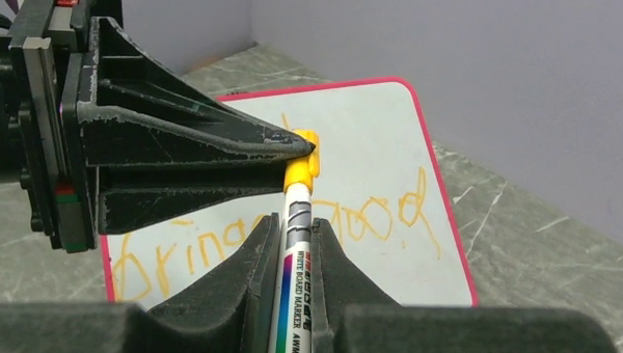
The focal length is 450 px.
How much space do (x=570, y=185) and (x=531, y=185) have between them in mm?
53

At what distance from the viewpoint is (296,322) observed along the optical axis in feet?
0.329

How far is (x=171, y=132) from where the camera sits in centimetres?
15.3

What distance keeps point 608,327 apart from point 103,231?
21.38 inches

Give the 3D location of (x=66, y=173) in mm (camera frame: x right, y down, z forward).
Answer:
(-82, -1, 151)

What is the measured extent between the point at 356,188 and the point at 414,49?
0.995 feet

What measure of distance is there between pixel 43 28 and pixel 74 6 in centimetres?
4.2

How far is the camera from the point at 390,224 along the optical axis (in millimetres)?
468

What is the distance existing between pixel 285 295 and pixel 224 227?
1.087 ft

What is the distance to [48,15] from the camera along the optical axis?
166 millimetres

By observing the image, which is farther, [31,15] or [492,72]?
[492,72]

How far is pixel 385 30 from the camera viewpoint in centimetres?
69.2

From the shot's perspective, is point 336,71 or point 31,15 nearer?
point 31,15

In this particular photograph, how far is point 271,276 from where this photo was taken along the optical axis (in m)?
0.117

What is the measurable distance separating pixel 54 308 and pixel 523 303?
559 mm

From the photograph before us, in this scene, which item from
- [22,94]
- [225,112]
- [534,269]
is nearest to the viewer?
[22,94]

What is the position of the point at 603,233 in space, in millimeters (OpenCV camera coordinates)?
(388, 75, 592)

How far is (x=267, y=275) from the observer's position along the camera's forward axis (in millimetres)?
104

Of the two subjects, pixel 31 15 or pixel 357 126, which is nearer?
pixel 31 15

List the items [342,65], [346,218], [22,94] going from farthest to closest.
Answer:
[342,65] → [346,218] → [22,94]

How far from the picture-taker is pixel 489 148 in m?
0.656

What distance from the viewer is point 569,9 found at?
50.1 cm

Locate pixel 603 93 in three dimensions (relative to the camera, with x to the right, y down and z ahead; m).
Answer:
(0.339, -0.096, 0.516)
